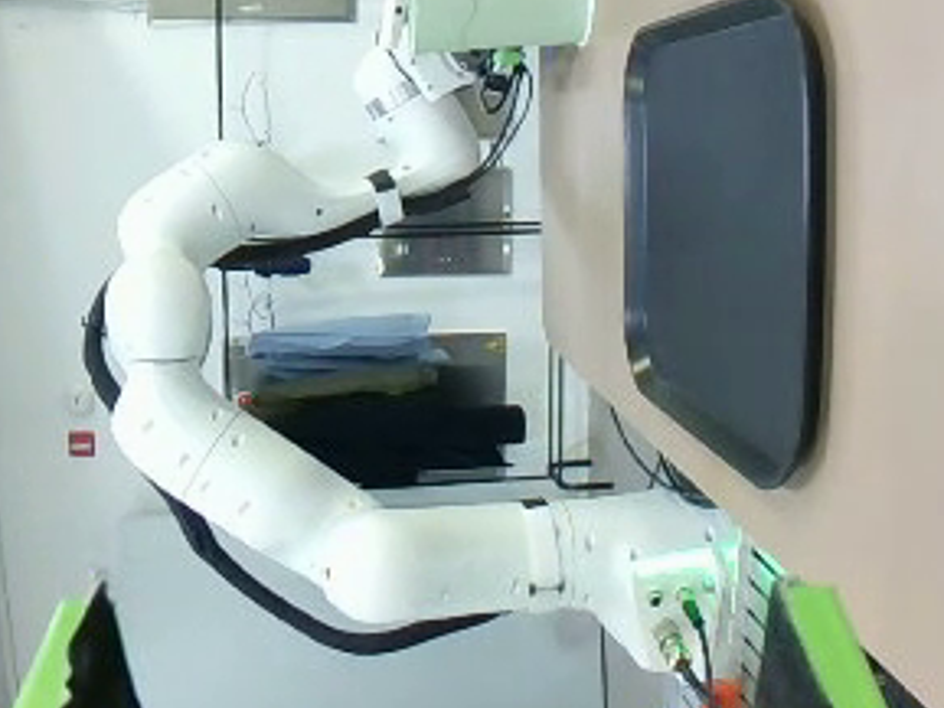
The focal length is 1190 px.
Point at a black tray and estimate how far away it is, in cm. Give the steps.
Pixel: (723, 83)
Edges: (725, 4), (725, 458)
Span in the image = 458 - 4 = 454 px
Physical span ≈ 26.2 cm
Depth = focal length · physical span / span in the image = 1190 · 26.2 / 454 = 68.7 cm
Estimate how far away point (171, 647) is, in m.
4.451
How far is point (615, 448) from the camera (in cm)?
431.0
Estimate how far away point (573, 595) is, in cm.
110.2
